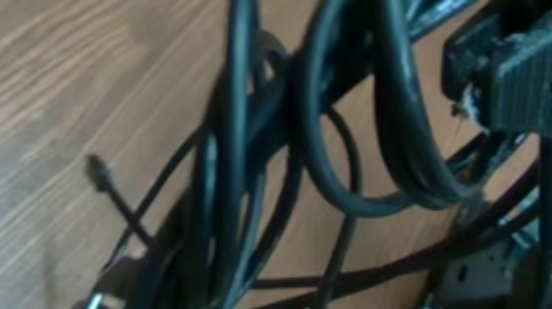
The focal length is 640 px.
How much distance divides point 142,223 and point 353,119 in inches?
8.76

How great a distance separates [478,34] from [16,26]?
1.216ft

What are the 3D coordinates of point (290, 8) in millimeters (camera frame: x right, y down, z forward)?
(12, -130, 571)

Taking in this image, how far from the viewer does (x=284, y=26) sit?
0.560 metres

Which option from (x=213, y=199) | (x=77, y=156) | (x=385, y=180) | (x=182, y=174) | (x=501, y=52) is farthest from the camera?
(x=385, y=180)

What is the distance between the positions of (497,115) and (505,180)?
0.550m

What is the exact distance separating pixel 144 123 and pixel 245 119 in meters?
0.363

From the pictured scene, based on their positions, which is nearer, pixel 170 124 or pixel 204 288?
pixel 204 288

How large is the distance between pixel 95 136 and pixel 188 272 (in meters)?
0.337

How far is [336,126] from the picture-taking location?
0.554 metres

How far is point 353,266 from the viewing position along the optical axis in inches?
20.36

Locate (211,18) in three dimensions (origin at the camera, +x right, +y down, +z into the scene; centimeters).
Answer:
(-5.3, -11.2, 52.0)

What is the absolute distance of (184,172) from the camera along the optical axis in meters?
0.461

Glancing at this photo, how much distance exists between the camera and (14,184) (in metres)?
0.393

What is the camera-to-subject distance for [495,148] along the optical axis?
0.145m

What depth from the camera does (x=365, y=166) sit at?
0.558 meters

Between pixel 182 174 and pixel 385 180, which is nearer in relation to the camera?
pixel 182 174

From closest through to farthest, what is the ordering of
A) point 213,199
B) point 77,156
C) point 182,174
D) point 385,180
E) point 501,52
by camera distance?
1. point 213,199
2. point 501,52
3. point 77,156
4. point 182,174
5. point 385,180

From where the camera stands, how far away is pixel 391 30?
0.104m

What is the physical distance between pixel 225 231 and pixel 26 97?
1.142 ft

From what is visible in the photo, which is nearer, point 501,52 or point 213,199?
point 213,199

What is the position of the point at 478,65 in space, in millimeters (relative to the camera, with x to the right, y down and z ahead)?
(41, -18, 134)

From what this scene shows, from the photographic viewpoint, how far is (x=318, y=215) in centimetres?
51.3
